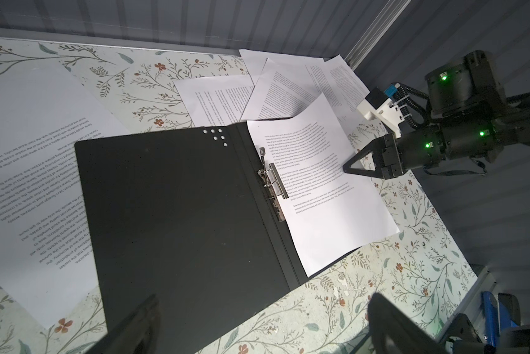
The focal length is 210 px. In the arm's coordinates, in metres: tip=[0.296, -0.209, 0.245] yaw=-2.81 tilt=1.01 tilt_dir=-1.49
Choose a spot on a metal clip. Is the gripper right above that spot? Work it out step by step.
Metal clip: at (269, 175)
Where the gripper would land: (200, 307)
Offset right in the image: about 0.099 m
Offset up in the image: about 0.208 m
Image right, in the arm's axes = (cos(yaw), sin(yaw)) = (cos(-2.81), sin(-2.81)) = (-0.946, -0.326)
Image up, in the arm's axes = (-sin(yaw), cos(yaw)) = (0.326, -0.946)
Move = offset right * image right + offset up * image up = 0.099 * (-0.946, -0.326) + 0.208 * (0.326, -0.946) = (-0.026, -0.229) m
New position = tip + move = (0.296, -0.209) + (-0.026, -0.229) = (0.270, -0.438) m
Distance to move = sqrt((-0.026)^2 + (-0.229)^2) = 0.230 m
Lined up (within 0.02 m)? 0.230 >= 0.02, so no
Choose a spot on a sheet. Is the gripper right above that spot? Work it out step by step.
Sheet: at (33, 110)
Where the gripper would land: (200, 307)
Offset right in the image: about -0.263 m
Offset up in the image: about 0.231 m
Image right, in the arm's axes = (cos(yaw), sin(yaw)) = (cos(-2.81), sin(-2.81)) = (-0.946, -0.326)
Image up, in the arm's axes = (-sin(yaw), cos(yaw)) = (0.326, -0.946)
Move = offset right * image right + offset up * image up = -0.263 * (-0.946, -0.326) + 0.231 * (0.326, -0.946) = (0.324, -0.133) m
New position = tip + move = (0.296, -0.209) + (0.324, -0.133) = (0.620, -0.342) m
Distance to move = sqrt(0.324^2 + (-0.133)^2) = 0.350 m
Lined up (within 0.02 m)? 0.350 >= 0.02, so no
